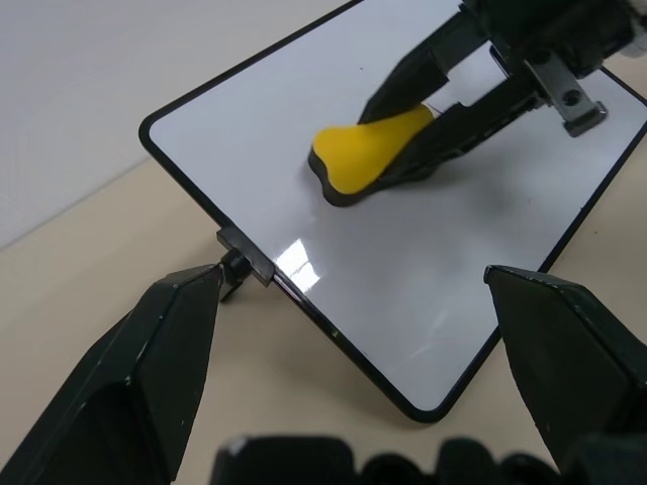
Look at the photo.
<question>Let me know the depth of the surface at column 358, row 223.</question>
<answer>About 181 millimetres from the camera.</answer>
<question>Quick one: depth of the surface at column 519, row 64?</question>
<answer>The camera is 155 millimetres from the surface at column 519, row 64.</answer>
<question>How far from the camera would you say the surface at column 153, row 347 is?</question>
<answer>Its depth is about 63 millimetres.</answer>
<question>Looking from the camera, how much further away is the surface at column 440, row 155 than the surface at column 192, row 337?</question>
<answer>95 millimetres farther.</answer>
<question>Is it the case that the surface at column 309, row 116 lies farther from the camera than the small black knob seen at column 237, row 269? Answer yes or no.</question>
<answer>yes</answer>
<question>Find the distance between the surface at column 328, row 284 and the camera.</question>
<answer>Approximately 168 millimetres.</answer>
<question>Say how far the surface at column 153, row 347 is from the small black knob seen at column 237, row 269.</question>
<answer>They're about 104 millimetres apart.</answer>
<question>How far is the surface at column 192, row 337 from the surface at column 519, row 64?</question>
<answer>Just about 156 millimetres.</answer>
